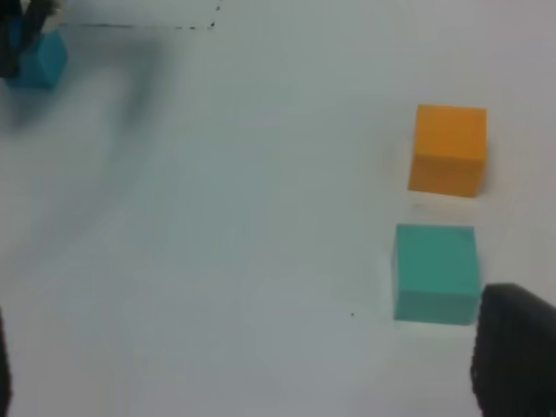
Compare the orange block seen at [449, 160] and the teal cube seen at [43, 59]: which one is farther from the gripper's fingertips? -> teal cube
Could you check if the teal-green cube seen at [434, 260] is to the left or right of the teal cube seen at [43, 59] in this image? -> right
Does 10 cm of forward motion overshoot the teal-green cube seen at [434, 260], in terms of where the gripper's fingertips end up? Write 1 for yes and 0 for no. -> 0
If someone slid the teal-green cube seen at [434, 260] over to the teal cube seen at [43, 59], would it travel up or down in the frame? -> up
